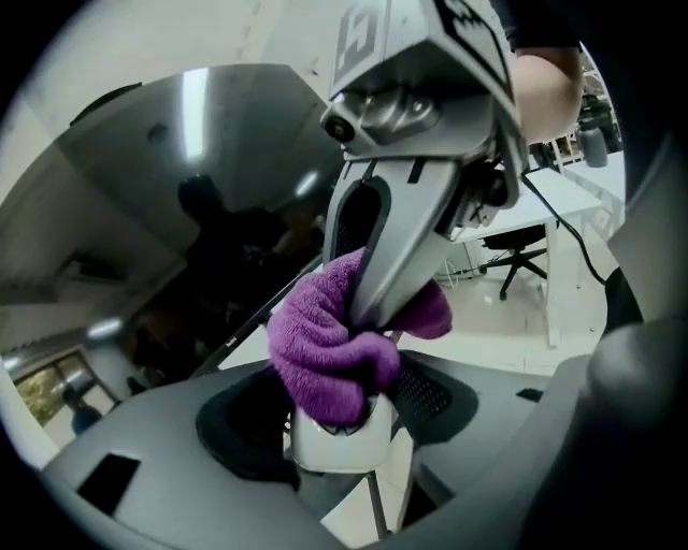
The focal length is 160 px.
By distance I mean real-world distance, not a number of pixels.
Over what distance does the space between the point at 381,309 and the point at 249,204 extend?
0.310 m

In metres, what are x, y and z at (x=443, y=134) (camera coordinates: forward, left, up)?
(0.054, -0.046, 0.064)

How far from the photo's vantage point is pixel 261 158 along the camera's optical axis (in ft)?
0.939

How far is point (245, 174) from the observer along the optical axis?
0.880ft

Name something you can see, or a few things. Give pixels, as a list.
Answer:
- remote control [333,435]

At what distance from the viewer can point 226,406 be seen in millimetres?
30

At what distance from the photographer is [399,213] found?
0.081 metres

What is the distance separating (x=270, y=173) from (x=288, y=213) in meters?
0.099

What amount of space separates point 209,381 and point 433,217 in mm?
105

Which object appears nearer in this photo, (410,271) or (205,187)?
(410,271)

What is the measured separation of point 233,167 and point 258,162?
53 millimetres

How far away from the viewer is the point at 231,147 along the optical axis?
9.74 inches

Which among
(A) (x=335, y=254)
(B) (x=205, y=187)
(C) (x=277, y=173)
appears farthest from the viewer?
(C) (x=277, y=173)

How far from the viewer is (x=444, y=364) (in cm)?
4.8

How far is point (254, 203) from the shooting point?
27.9 centimetres

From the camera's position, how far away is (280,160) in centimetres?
31.0

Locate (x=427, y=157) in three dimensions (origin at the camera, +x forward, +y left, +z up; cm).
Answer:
(6.5, -4.2, 5.7)

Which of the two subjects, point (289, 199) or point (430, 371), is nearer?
point (430, 371)
